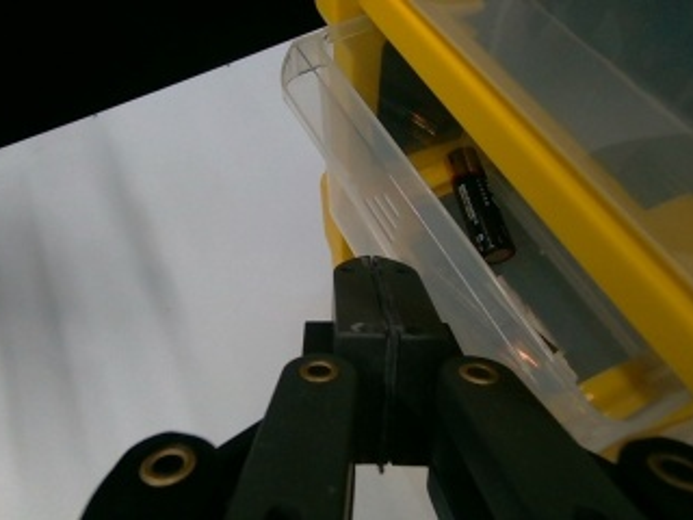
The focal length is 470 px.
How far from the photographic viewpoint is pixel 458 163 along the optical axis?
0.207m

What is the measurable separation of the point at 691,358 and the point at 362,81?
0.121m

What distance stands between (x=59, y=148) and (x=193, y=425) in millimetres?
260

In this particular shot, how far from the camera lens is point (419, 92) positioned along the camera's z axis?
0.174m

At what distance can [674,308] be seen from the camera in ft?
0.254

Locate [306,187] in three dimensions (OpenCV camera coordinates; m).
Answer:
(-0.031, -0.055, 0.355)

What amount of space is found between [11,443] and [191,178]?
0.209 metres

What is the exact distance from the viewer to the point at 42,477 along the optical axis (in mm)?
256

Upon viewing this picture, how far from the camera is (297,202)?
0.348m

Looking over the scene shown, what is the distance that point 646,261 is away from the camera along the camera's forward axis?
80mm

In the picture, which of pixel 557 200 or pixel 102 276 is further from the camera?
pixel 102 276

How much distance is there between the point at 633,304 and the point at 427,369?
0.124ft

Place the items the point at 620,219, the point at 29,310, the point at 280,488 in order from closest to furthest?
the point at 280,488, the point at 620,219, the point at 29,310

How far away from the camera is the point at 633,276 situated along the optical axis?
0.082 metres

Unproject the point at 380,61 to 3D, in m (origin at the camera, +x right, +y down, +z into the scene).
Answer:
(0.011, -0.064, 0.152)

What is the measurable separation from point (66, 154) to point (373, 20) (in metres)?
0.339

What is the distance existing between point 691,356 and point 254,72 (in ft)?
1.336

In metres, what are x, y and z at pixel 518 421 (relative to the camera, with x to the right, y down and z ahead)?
(0.022, 0.021, 0.062)

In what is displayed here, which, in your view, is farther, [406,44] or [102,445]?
[102,445]

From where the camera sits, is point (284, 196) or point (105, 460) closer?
point (105, 460)

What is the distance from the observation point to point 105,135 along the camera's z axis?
379 mm

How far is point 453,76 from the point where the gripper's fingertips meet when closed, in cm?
5.4

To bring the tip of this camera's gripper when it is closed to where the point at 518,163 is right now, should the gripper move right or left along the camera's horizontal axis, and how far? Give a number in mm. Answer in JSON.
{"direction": "right", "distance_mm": 31}

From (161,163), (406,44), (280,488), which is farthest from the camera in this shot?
(161,163)

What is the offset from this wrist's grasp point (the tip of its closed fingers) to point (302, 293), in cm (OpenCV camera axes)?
(-3.3, 1.4, 20.0)

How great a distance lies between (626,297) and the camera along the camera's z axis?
0.085 metres

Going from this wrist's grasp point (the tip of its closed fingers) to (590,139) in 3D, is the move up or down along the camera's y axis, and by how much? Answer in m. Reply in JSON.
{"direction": "up", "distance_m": 0.030}
